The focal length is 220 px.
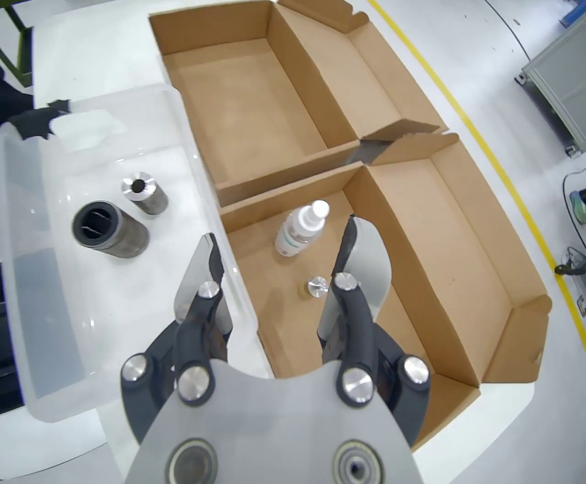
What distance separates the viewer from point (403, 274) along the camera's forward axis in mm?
300

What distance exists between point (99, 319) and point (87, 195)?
16.8 centimetres

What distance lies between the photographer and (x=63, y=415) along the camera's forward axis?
0.512 feet

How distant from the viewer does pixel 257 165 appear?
0.340 metres

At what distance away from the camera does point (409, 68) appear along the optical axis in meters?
1.387

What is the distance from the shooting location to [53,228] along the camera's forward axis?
0.886 feet

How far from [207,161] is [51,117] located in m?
0.177

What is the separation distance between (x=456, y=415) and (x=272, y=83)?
550 millimetres

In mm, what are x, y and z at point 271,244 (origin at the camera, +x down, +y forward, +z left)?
(18, 313, 21)

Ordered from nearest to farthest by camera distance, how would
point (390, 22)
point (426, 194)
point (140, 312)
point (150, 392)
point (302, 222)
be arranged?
1. point (150, 392)
2. point (302, 222)
3. point (140, 312)
4. point (426, 194)
5. point (390, 22)

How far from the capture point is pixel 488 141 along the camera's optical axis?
1.346 metres

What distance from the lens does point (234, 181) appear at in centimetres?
26.1

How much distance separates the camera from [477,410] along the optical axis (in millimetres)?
302

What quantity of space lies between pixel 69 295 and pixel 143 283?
0.088m

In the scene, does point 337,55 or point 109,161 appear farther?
point 337,55

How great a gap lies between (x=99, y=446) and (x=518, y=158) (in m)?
2.420

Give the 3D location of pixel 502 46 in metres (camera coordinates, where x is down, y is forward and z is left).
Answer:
(-1.773, 1.803, -2.080)

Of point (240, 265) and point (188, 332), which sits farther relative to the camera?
point (240, 265)

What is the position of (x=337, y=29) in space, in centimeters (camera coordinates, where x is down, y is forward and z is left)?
(-43.3, 44.3, -11.0)

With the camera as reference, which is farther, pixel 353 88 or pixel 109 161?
pixel 353 88

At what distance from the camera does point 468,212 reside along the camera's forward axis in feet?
1.236

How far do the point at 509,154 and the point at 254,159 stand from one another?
6.257ft

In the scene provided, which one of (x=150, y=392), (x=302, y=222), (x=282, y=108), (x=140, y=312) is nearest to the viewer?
(x=150, y=392)
